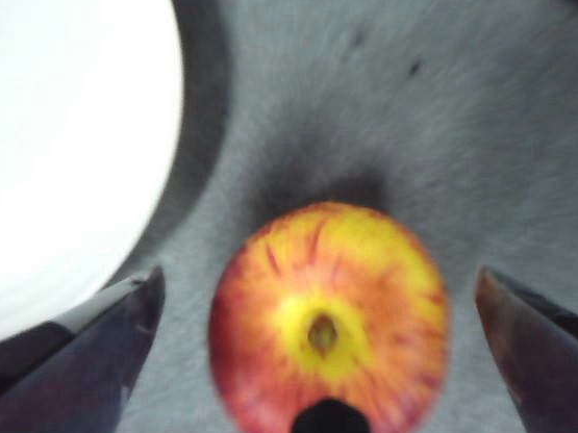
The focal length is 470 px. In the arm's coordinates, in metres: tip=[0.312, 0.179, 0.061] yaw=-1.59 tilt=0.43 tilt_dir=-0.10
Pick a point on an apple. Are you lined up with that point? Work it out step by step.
Apple: pixel (330, 320)
Spot straight below the gripper: (322, 278)
Gap right in the image: about 0.002 m
Gap up in the image: about -0.008 m
Image right, in the arm's axes = (cos(yaw), sin(yaw)) = (cos(-1.59), sin(-1.59)) = (-0.019, -1.000)
Image up, in the arm's axes = (-sin(yaw), cos(yaw)) = (1.000, -0.019)
Move = gap right * image right + gap up * image up = 0.002 * (-0.019, -1.000) + (-0.008) * (1.000, -0.019) = (-0.008, -0.002) m
Target = tip + move = (0.312, 0.179) + (-0.008, -0.002) = (0.304, 0.177) m
Length of the move = sqrt((-0.008)^2 + (-0.002)^2) = 0.008 m
Lined up (within 0.02 m)? 0.008 < 0.02, so yes
